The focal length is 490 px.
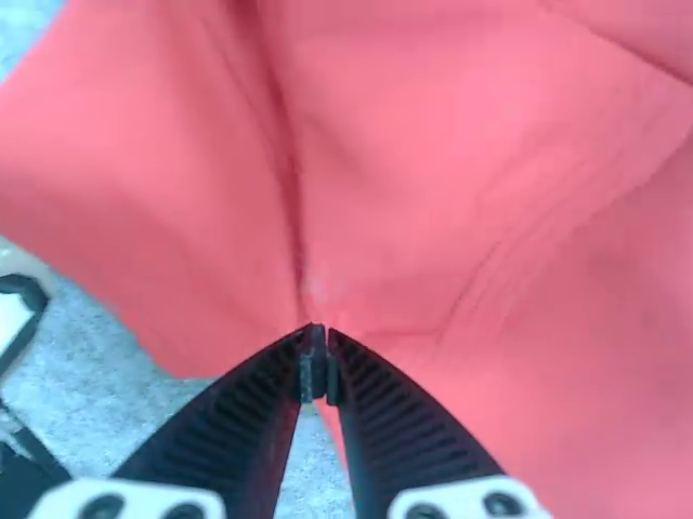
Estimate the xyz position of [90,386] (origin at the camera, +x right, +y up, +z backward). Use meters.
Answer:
(-0.107, -0.051, -0.197)

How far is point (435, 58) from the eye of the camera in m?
0.130

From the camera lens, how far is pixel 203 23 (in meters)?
0.128

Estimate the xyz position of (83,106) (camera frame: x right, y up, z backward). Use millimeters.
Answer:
(-78, 44, -140)

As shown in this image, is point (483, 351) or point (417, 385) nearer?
point (417, 385)

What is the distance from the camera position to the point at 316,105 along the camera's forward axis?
133 mm

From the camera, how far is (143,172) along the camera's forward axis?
0.150 meters

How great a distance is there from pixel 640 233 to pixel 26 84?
184 millimetres

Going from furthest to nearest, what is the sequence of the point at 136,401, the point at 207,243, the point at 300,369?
the point at 136,401 > the point at 207,243 > the point at 300,369

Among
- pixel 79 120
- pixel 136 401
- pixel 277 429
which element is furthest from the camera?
pixel 136 401

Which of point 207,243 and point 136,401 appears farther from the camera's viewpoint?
point 136,401

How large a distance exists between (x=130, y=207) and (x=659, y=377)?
0.185 m

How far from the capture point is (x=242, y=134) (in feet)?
0.471

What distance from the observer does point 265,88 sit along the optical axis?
136 millimetres

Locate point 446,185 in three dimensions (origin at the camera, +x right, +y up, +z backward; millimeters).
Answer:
(25, 21, -137)

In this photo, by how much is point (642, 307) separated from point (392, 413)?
10.5cm

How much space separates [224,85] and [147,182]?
0.132 feet

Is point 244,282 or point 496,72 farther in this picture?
point 244,282

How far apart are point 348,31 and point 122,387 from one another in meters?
0.160

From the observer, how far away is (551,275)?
15.1 centimetres

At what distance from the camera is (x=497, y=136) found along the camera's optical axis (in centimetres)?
13.2

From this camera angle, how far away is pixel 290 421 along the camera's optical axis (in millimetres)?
109
